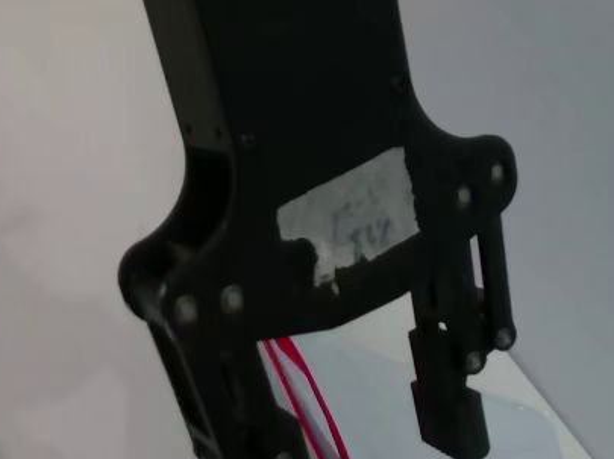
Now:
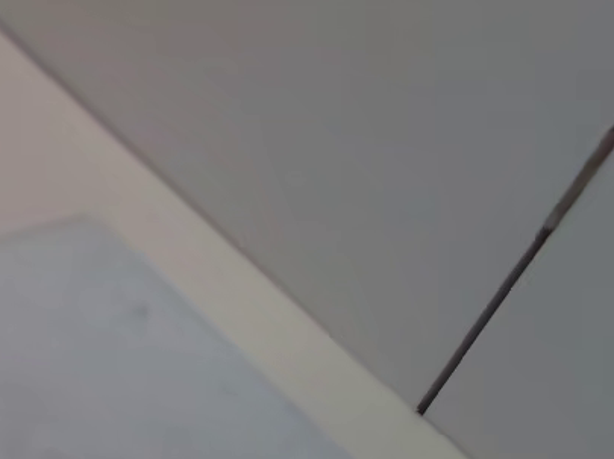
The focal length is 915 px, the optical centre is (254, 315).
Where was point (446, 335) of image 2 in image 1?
out of view
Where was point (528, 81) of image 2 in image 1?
out of view
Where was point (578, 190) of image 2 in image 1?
out of view
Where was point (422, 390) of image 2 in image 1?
out of view
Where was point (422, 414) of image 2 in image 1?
out of view
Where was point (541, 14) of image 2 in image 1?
out of view
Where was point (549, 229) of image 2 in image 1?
out of view
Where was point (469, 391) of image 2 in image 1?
out of view
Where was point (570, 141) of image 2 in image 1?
out of view
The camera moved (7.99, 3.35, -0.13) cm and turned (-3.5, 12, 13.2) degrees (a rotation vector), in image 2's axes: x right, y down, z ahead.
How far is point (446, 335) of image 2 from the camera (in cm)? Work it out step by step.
Same point in image 1: out of view, so can't triangulate
Depth ~ 43.6 cm
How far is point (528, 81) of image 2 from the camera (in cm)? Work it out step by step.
Same point in image 1: out of view, so can't triangulate
Depth ~ 37.5 cm
